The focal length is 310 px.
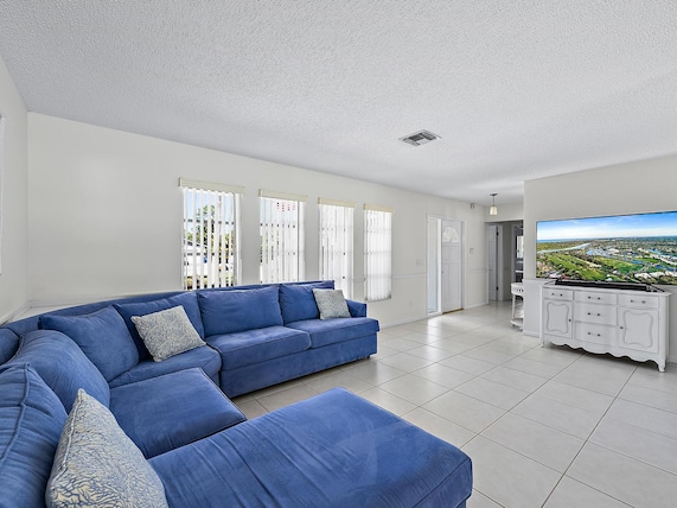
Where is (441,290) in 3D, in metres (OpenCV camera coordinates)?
(2.28, 0.80, 6.89)

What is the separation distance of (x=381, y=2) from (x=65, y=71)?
216 centimetres

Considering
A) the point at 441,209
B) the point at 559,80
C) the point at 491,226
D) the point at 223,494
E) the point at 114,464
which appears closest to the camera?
the point at 114,464

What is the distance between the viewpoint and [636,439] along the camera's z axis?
2244mm

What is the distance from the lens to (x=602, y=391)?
3.02m

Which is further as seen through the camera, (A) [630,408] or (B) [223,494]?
(A) [630,408]

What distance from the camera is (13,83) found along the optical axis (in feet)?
7.31

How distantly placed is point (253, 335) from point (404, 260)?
3593 millimetres

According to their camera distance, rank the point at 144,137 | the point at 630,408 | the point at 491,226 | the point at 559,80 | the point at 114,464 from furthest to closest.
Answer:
the point at 491,226 > the point at 144,137 > the point at 630,408 > the point at 559,80 > the point at 114,464

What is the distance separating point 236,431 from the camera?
1.51 m

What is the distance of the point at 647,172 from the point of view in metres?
3.97

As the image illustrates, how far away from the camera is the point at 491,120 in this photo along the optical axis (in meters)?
2.81

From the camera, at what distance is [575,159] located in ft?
12.9

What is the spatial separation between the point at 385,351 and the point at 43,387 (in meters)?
3.67

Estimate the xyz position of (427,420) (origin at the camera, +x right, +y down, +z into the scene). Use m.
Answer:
(0.71, 1.34, 2.50)

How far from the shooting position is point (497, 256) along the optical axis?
27.7 feet

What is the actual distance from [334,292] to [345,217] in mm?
1451

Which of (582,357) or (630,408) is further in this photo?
(582,357)

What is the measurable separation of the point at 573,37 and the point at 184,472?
9.41 ft

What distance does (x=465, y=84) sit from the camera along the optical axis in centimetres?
222

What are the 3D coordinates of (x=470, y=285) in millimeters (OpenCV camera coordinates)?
(3189, 762, 7567)

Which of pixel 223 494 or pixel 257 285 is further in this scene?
pixel 257 285

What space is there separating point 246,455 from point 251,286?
8.52ft
